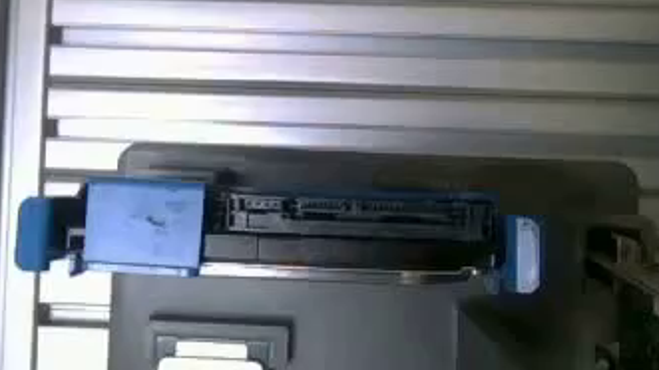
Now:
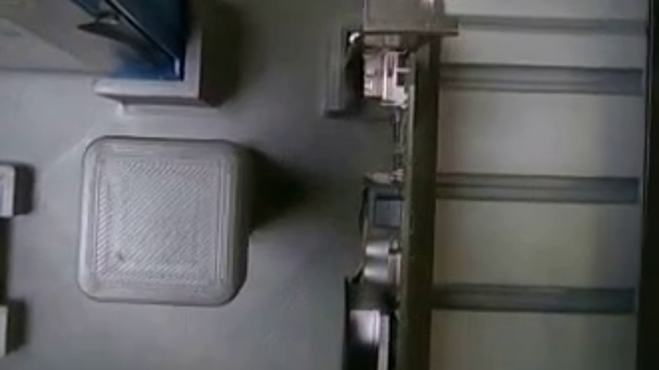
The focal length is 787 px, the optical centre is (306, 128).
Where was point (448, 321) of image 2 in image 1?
out of view
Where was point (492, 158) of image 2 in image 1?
out of view
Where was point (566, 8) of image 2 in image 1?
out of view
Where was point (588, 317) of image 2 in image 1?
out of view
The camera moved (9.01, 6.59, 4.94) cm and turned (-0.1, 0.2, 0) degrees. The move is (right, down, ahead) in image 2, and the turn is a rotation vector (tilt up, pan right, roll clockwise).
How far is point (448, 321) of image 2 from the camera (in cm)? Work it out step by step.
Match in image 1: out of view, so can't triangulate
Estimated depth ≈ 28.0 cm
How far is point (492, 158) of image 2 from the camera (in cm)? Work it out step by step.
Match in image 1: out of view, so can't triangulate
Estimated depth ≈ 28.2 cm
